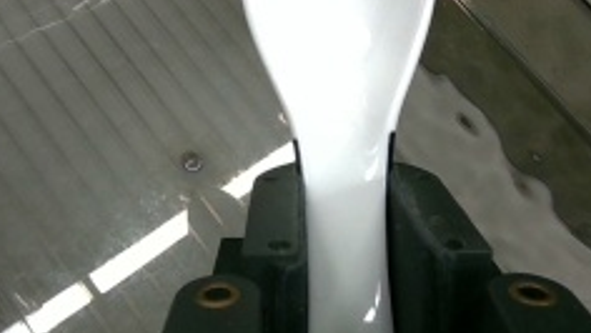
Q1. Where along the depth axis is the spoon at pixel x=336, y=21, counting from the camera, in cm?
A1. ~8.7 cm.

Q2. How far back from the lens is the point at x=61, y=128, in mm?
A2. ~195 mm.

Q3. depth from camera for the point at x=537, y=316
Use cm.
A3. ~6.4 cm.

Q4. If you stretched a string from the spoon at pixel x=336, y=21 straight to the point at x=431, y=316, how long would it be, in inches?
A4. ~1.9 in.

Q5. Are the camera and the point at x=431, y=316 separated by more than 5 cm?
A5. Yes.

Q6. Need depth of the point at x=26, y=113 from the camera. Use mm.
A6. ~194 mm.

